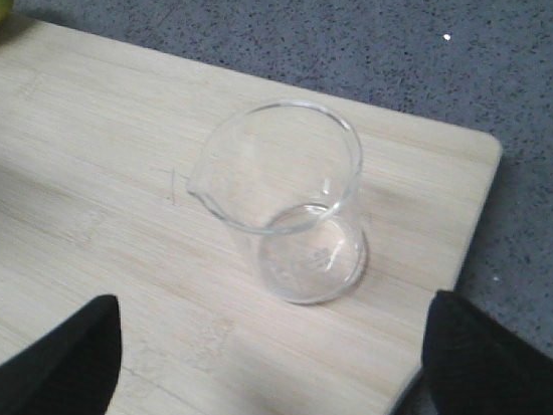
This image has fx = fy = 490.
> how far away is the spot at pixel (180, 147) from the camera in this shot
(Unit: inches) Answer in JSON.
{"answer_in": 9.2}
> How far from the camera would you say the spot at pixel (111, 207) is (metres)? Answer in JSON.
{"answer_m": 0.223}
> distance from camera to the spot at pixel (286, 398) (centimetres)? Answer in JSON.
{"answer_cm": 16.4}
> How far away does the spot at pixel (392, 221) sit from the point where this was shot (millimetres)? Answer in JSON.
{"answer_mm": 191}
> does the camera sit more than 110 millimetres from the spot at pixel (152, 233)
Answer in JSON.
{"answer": true}
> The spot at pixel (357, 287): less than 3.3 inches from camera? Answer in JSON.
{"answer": false}
